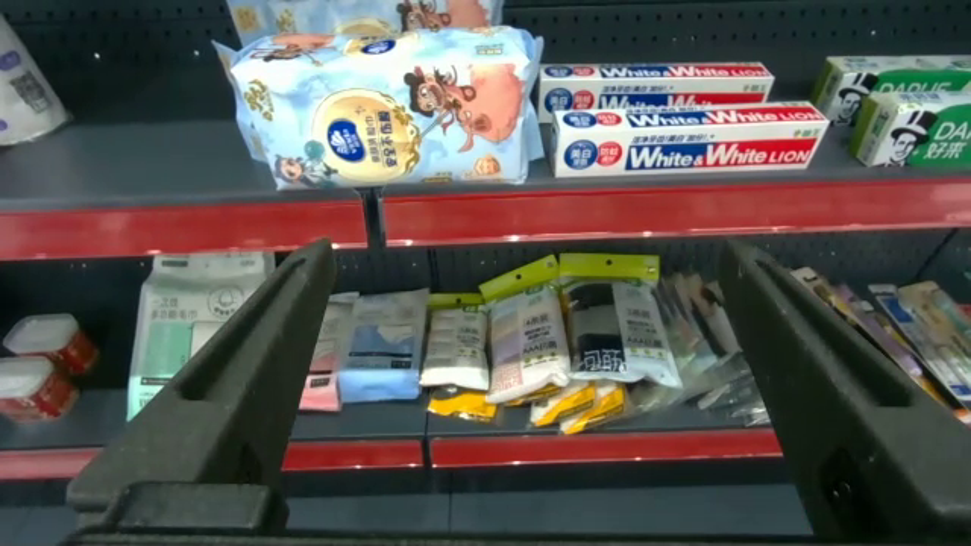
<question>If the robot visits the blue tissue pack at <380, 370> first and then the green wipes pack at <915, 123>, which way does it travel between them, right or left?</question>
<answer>right</answer>
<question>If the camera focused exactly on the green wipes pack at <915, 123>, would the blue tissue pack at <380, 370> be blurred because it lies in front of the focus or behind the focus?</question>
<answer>behind the focus</answer>
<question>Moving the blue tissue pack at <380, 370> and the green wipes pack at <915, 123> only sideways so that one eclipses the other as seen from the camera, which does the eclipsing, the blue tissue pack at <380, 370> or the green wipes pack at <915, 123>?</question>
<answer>the green wipes pack</answer>
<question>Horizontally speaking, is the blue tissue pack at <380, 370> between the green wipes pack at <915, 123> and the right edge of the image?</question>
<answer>no</answer>
